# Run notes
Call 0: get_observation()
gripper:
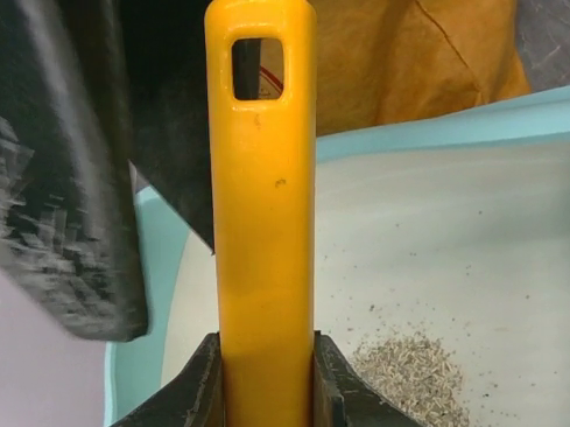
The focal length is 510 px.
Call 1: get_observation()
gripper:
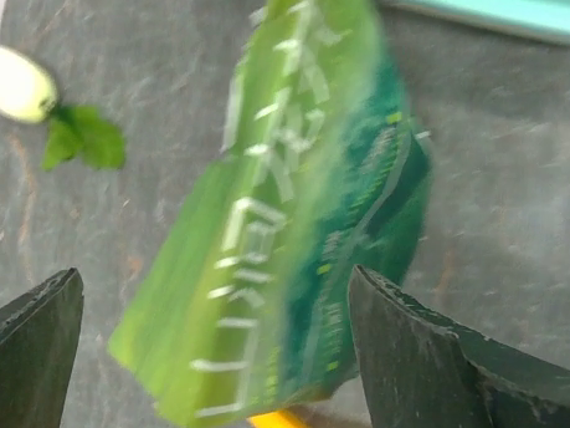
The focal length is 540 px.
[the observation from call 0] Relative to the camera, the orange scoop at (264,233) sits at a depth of 10.8 cm.
